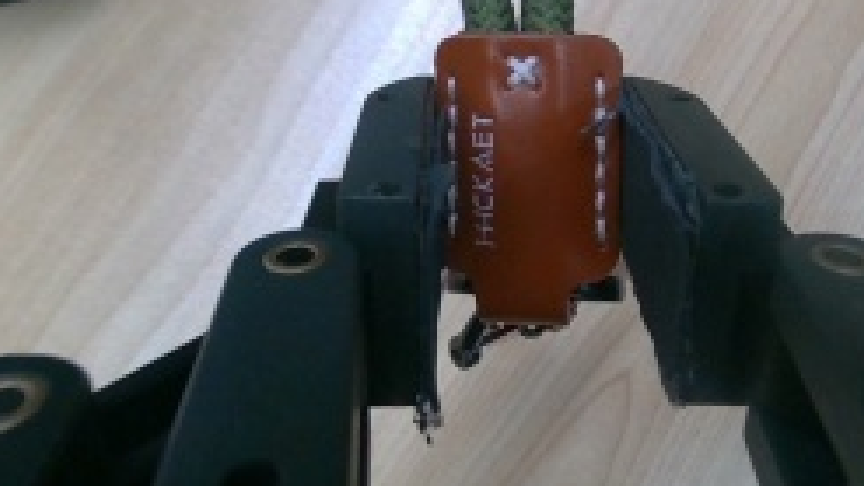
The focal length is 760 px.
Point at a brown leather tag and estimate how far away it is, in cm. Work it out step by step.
Position in the image: (526, 85)
Endpoints: (528, 36), (528, 323)
Size in pixels = 323 - 36 = 287 px
Real size ~ 3.6 cm
Distance from the camera = focal length * real size / size in pixels = 760 * 3.6 / 287 = 9.5 cm
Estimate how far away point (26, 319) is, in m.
0.209
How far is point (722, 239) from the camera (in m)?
0.077
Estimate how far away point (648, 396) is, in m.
0.205
